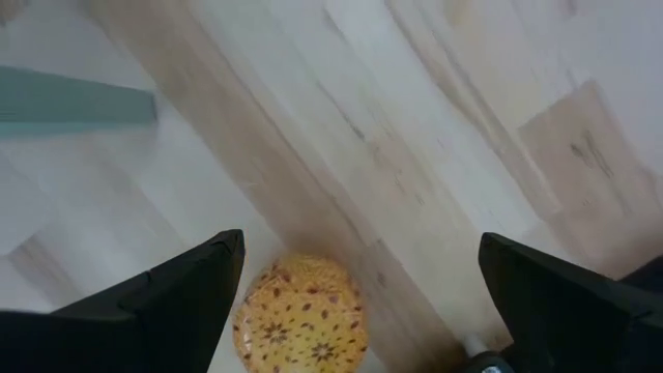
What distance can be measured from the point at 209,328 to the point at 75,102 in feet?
0.313

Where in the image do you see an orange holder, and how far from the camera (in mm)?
(300,317), 150 mm

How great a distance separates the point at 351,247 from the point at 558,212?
11.6 cm

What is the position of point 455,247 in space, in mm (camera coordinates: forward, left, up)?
(188, -70, -33)

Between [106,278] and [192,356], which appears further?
[106,278]

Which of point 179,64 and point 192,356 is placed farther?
point 179,64

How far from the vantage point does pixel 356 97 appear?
0.171 meters

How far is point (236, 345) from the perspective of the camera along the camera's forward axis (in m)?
0.156

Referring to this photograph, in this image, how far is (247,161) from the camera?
0.582 feet

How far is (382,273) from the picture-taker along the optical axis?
0.191 meters

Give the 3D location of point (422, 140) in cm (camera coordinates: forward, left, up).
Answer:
(17.5, -4.7, 2.5)

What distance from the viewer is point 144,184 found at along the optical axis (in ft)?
0.590

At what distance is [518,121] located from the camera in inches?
6.83

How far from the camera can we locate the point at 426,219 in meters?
0.185

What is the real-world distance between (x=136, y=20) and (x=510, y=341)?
0.890 ft

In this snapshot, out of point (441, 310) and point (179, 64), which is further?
point (441, 310)

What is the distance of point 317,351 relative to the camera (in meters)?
0.154
